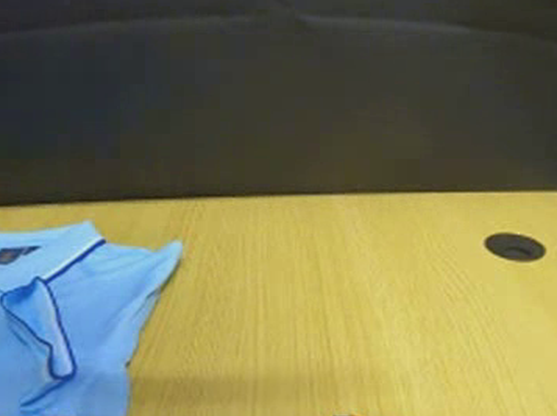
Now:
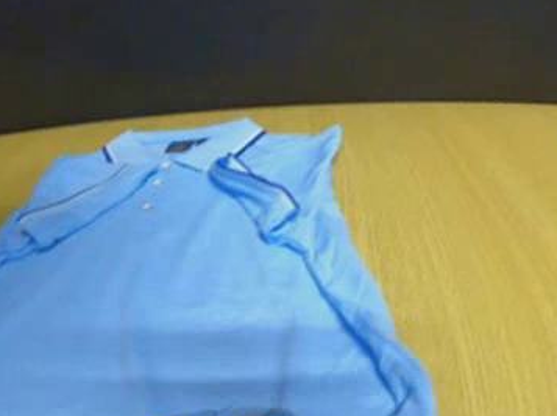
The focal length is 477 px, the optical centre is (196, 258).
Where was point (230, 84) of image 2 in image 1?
[80, 174]
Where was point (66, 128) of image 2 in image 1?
out of view
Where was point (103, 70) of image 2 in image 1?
out of view
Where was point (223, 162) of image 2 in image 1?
[28, 290]
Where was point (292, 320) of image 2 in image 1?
out of view
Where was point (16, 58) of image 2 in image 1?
out of view
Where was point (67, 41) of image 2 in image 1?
out of view
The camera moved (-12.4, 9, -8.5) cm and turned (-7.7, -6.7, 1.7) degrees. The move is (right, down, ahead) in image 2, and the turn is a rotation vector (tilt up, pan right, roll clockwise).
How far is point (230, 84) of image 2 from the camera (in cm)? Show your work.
In image 1: (80, 174)
Lens distortion: too large to triangulate
Estimated depth: about 59.2 cm
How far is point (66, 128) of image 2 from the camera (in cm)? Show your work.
In image 1: out of view, so can't triangulate
Estimated depth: about 67.2 cm
